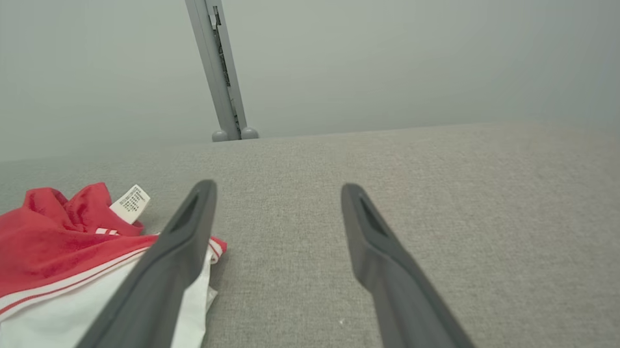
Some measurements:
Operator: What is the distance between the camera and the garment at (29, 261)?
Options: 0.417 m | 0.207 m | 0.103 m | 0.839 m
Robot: 0.207 m
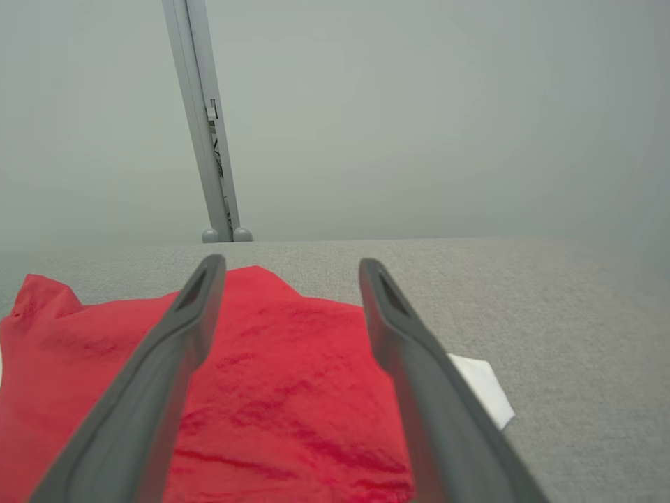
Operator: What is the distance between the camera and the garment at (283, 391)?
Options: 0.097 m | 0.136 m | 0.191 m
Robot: 0.191 m
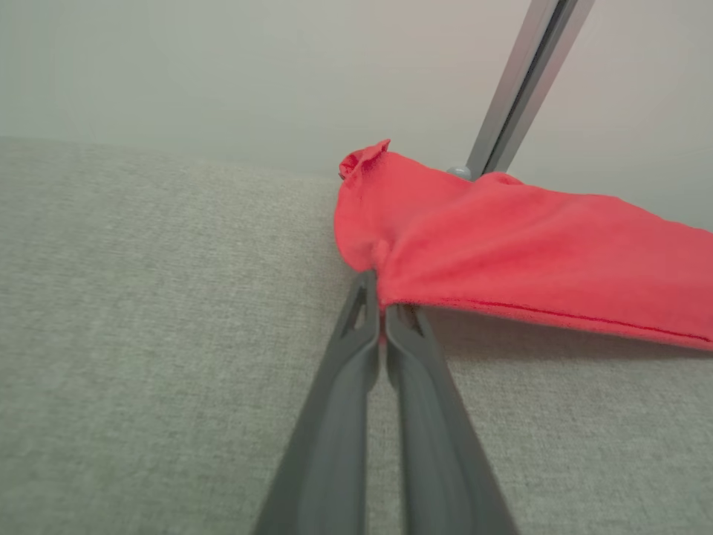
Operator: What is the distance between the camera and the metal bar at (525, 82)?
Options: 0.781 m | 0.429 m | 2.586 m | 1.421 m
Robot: 0.429 m
